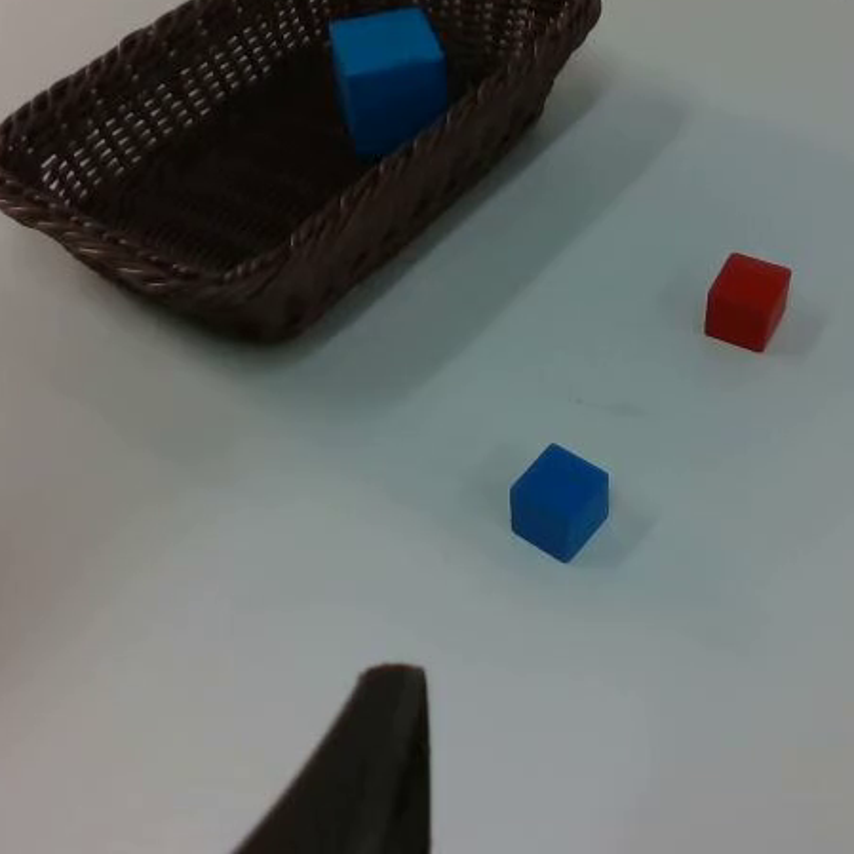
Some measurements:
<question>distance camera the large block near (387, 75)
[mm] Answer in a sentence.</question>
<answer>The large block near (387, 75) lies at roughly 580 millimeters from the camera.</answer>
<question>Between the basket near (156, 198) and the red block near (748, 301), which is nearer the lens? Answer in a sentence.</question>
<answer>The nearer to the camera, of the red block near (748, 301) and the basket near (156, 198), is the red block.</answer>
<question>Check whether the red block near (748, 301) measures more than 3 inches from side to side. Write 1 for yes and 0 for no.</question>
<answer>0</answer>
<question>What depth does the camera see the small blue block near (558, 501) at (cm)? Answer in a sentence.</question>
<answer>The range from the camera to the small blue block near (558, 501) is 44.8 centimeters.</answer>
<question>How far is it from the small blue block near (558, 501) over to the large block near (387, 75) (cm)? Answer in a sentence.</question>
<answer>The actual distance between the small blue block near (558, 501) and the large block near (387, 75) is close to 25.5 centimeters.</answer>
